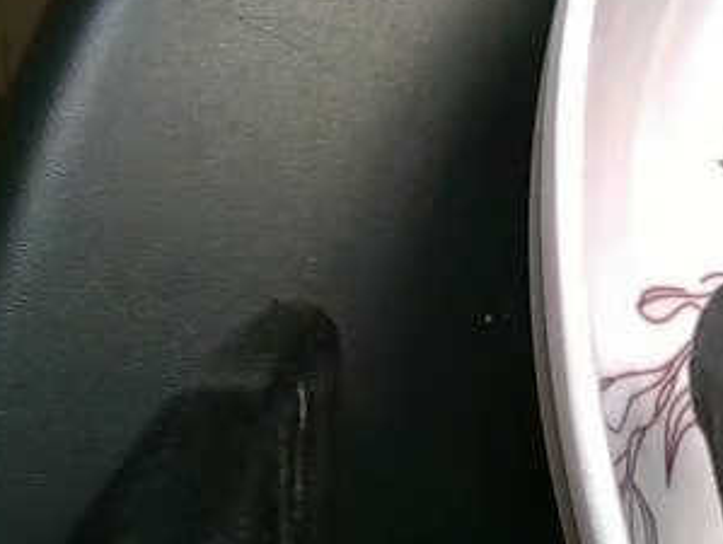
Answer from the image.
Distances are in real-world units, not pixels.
**Please give distance of point (218, 489) from point (141, 117). Reply in plain English.**
They're about 65 mm apart.

**What's the as-the-crow-flies distance from point (593, 1) to point (567, 197)? Reply in plain English.**
~22 mm

**If you measured straight from point (44, 412) to point (18, 182) with a ruler, what would you get? Reply in plain English.**
Estimated: 27 mm.

**Is it the case that point (18, 182) is closer to the camera than point (567, 197)? Write 1 for yes and 0 for no.**
0

